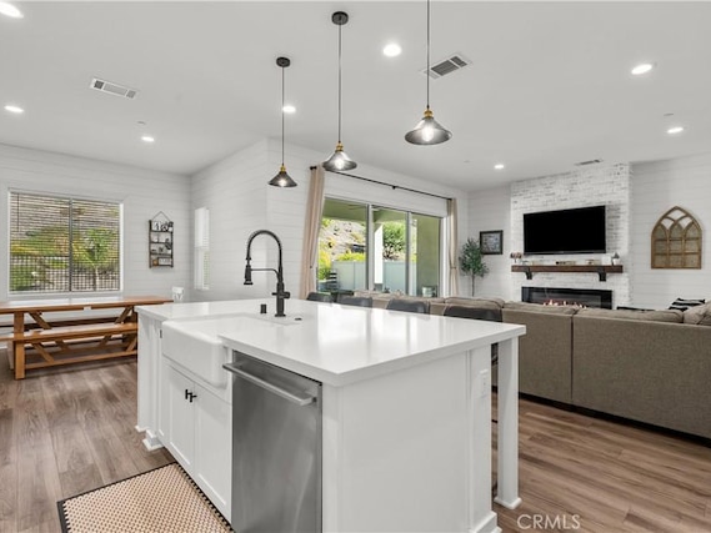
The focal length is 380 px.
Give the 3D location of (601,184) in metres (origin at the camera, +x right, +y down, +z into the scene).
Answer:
(4.29, -1.44, 6.62)

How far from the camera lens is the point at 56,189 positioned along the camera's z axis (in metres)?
5.69

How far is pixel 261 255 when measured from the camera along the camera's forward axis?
5088 mm

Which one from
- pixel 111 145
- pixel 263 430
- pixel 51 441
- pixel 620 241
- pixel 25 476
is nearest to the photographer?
pixel 263 430

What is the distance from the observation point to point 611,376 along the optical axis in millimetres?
2829

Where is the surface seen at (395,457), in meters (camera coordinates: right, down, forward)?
(0.13, 0.64, 1.26)

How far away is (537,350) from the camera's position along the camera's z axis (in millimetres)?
3189

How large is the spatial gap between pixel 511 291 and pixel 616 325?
5.26m

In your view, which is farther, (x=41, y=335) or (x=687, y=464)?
(x=41, y=335)

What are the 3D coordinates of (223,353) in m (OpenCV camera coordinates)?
(-0.56, 0.37, 1.60)

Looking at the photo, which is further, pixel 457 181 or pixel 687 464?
pixel 457 181

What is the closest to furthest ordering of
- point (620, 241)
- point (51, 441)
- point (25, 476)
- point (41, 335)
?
point (25, 476) < point (51, 441) < point (41, 335) < point (620, 241)

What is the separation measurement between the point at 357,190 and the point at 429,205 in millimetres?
2114

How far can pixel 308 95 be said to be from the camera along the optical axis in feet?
12.5

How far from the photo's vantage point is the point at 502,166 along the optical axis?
6610 millimetres

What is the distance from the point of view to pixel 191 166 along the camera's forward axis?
21.0ft

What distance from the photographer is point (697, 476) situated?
2.12m

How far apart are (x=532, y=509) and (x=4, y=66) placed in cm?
504

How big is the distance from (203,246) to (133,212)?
1.25m

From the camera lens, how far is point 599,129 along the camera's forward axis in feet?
15.7

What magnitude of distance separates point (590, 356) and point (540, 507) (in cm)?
147

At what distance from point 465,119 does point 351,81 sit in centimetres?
162

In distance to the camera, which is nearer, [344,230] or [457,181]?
[344,230]
